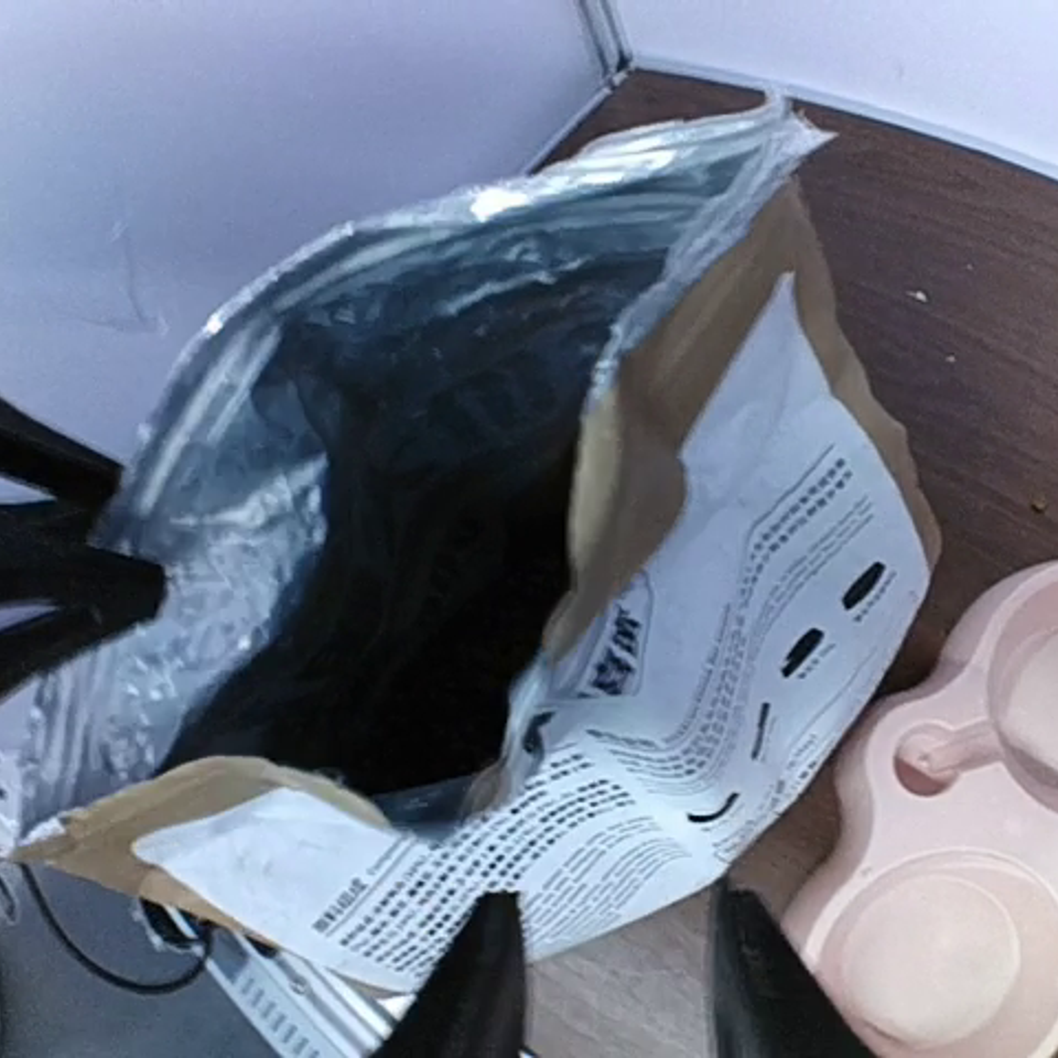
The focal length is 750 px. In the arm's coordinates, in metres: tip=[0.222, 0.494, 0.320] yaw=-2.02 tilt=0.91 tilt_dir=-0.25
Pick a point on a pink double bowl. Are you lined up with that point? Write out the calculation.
Pink double bowl: pixel (1008, 787)
Going straight down, the gripper lands at: (767, 883)
Offset right in the image ≈ 0.119 m
Offset up in the image ≈ 0.030 m
Image right, in the arm's axes = (cos(yaw), sin(yaw)) = (cos(-2.02), sin(-2.02)) = (-0.434, -0.901)
Image up, in the arm's axes = (-sin(yaw), cos(yaw)) = (0.901, -0.434)
Move = offset right * image right + offset up * image up = 0.119 * (-0.434, -0.901) + 0.030 * (0.901, -0.434) = (-0.025, -0.120) m
Target = tip + move = (0.222, 0.494) + (-0.025, -0.120) = (0.197, 0.374) m
Distance to move = sqrt((-0.025)^2 + (-0.120)^2) = 0.123 m
Lined up (within 0.02 m)? 0.123 >= 0.02, so no
